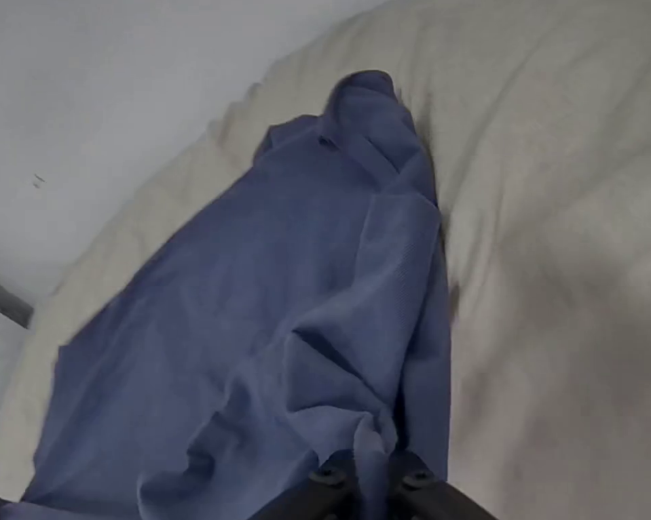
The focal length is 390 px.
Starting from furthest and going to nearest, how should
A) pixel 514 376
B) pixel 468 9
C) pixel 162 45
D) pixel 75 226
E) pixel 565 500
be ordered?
pixel 75 226
pixel 162 45
pixel 468 9
pixel 514 376
pixel 565 500

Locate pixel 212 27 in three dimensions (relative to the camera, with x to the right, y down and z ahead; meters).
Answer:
(-0.264, -0.518, 0.749)

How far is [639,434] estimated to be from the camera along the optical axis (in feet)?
0.327

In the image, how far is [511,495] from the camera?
0.119m

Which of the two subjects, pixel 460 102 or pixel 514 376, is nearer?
pixel 514 376

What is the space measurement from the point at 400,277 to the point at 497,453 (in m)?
0.088

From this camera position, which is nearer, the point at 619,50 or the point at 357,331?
the point at 357,331

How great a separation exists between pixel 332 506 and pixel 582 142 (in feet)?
0.708

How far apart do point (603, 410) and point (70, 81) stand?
3.734 feet

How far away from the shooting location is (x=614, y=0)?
0.774 feet

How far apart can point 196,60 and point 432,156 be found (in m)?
0.771

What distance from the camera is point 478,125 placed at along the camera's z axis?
24.1cm

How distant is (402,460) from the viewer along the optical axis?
9.7 cm

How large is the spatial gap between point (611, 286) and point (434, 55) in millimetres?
318

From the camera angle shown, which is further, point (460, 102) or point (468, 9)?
point (468, 9)

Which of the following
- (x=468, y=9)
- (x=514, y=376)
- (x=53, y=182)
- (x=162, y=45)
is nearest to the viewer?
(x=514, y=376)

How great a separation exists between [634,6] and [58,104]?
3.805 feet

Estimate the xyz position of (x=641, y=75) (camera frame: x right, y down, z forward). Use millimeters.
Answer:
(199, -127, 175)

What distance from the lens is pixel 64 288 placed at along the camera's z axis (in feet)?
3.094

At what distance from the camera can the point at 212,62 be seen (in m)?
0.805

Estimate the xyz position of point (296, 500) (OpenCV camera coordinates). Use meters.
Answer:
(-0.008, 0.056, 0.078)

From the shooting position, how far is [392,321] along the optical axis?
0.164m

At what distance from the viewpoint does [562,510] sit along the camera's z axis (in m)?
0.103
